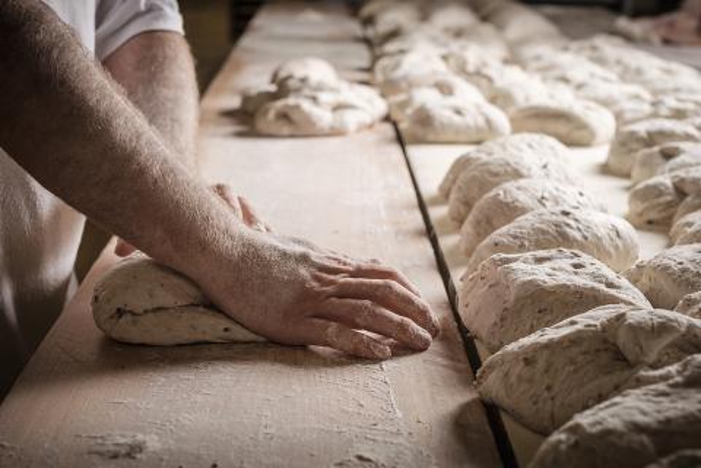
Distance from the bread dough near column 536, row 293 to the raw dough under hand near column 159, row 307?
approx 31.4 cm

